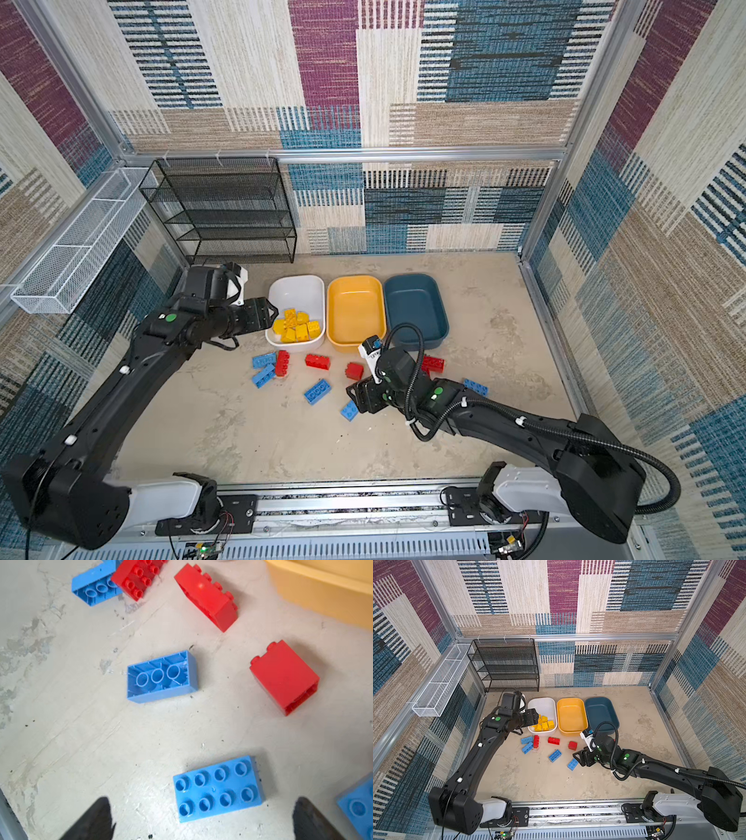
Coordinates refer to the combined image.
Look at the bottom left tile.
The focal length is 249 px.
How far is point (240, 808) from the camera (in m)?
0.175
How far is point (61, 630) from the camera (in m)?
0.328
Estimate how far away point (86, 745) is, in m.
0.260
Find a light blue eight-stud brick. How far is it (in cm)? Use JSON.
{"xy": [219, 788], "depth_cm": 18.5}
